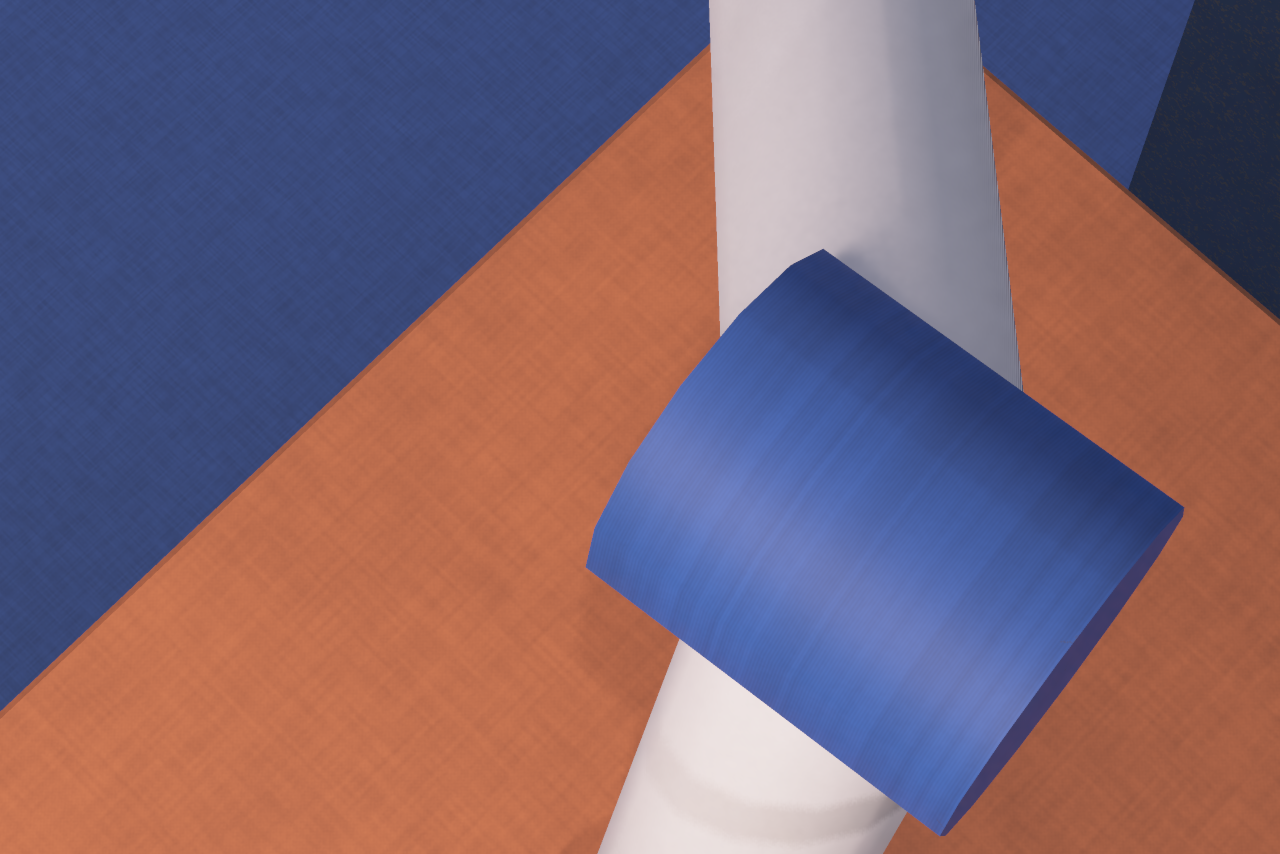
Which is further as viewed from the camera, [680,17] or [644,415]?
[680,17]

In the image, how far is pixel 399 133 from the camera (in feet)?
4.653

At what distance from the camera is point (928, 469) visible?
0.359 meters

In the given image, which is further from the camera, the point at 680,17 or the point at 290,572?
the point at 680,17

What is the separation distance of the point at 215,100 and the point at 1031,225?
78.0 cm

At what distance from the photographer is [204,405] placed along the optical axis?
4.519 feet

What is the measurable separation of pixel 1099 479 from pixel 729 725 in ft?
0.211

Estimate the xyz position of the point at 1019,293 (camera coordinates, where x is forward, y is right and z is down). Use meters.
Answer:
(0.706, 0.089, -0.031)

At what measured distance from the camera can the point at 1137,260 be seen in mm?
708

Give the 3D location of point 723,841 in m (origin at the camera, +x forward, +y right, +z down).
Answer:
(0.421, 0.012, 0.058)

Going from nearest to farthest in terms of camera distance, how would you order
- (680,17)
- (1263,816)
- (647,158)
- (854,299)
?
(854,299) → (1263,816) → (647,158) → (680,17)

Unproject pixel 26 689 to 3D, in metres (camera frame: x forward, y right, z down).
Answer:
(0.682, -0.140, 0.060)

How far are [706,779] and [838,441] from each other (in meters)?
0.072

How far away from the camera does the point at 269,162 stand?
1.415 m

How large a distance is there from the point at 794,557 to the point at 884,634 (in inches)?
0.56

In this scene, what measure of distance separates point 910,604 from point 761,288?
5.8 cm

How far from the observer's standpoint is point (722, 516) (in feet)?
1.189

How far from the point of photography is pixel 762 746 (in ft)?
1.298

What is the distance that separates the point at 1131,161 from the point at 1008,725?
1.082 metres

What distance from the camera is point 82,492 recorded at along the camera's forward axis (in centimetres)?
136.5

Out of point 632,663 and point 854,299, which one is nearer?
point 854,299

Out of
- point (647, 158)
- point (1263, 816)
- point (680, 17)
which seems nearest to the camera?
point (1263, 816)

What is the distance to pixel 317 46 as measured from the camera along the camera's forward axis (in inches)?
56.43
